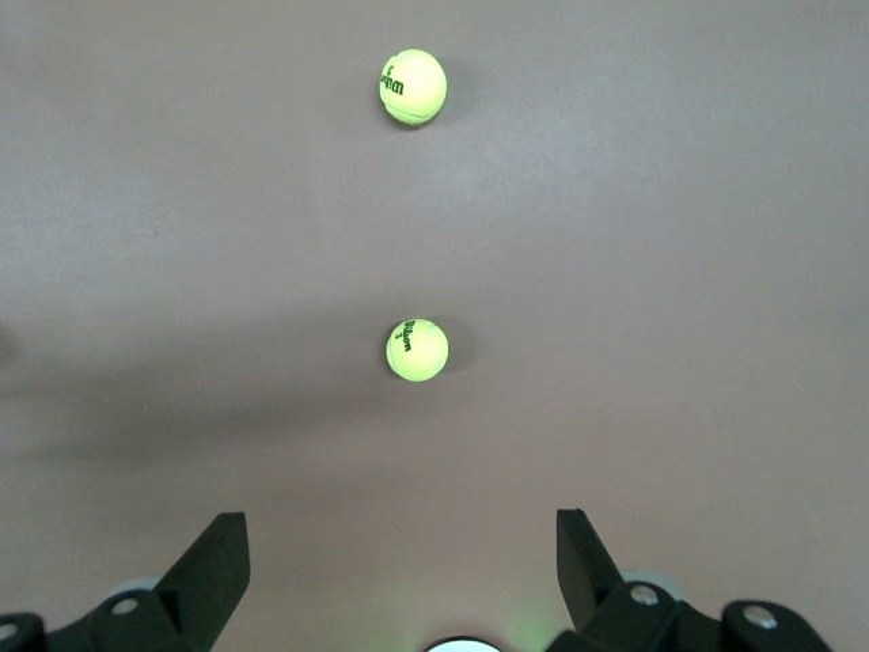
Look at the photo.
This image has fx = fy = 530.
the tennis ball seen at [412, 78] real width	65 mm
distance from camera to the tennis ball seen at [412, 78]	506 mm
